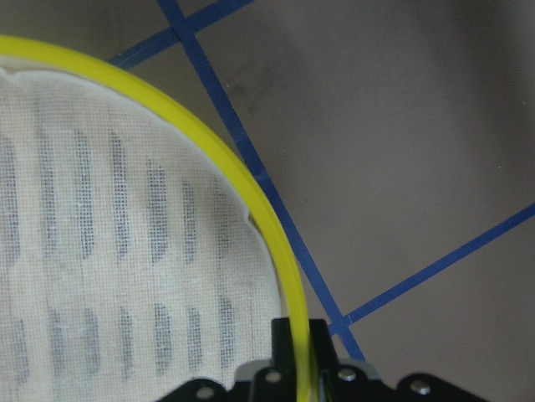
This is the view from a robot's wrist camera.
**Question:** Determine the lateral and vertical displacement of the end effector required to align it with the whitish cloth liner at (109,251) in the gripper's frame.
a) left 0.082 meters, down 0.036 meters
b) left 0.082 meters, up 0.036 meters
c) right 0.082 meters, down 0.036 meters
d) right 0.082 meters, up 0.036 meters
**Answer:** b)

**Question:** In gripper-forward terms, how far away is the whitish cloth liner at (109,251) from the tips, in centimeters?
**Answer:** 1.3 centimeters

